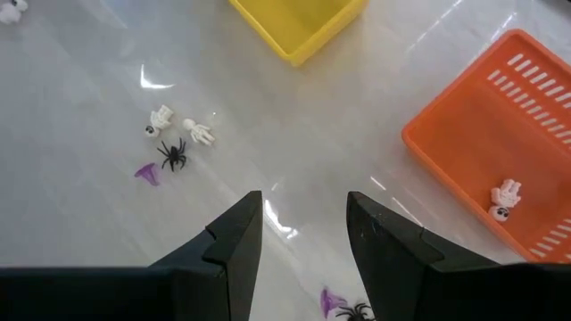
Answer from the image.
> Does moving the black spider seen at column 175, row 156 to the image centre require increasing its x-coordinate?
Yes.
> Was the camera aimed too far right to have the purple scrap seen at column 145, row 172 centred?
Yes.
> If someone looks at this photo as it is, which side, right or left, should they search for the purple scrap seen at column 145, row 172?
Left.
